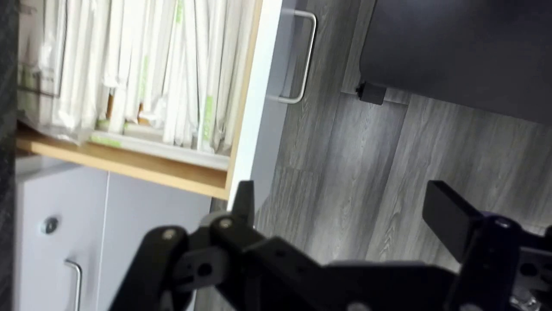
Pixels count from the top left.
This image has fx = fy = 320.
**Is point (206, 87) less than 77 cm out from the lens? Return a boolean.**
true

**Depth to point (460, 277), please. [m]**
0.079 m

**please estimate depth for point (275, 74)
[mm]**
334 mm

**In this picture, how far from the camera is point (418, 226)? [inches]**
45.4 in

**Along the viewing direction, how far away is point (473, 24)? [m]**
0.274 m

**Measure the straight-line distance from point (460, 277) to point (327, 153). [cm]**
106.7 cm

